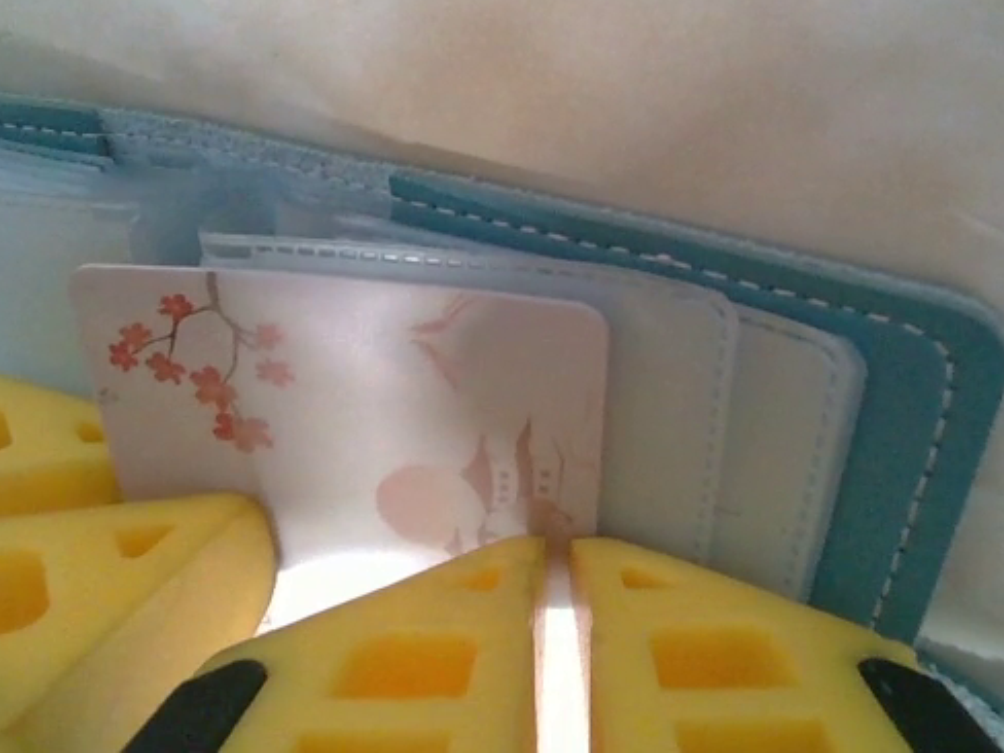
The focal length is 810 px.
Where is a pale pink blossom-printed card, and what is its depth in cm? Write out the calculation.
Position in the image: (410, 424)
Edges: (103, 419), (600, 451)
Span in the image = √((600 - 103)² + (451 - 419)²) = 498 px
Real span ≈ 5.3 cm
Depth = focal length × real span / span in the image = 810 × 5.3 / 498 = 8.6 cm
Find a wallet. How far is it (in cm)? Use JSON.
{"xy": [821, 428], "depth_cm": 7.3}
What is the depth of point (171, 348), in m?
0.083
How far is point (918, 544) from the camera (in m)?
0.074
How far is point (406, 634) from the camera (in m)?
0.070
